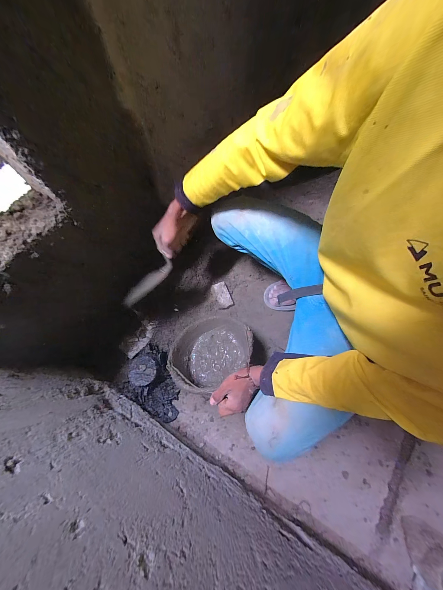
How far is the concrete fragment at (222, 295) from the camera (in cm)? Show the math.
Endpoints: (216, 283), (228, 308)
Real size ≈ 10.5 cm
Size in pixels = √((228 − 216)² + (308 − 283)²) = 28 px
Focal length ≈ 210 px
Distance from the camera = focal length × real size ÷ size in pixels = 210 × 10.5 ÷ 28 = 78.8 cm
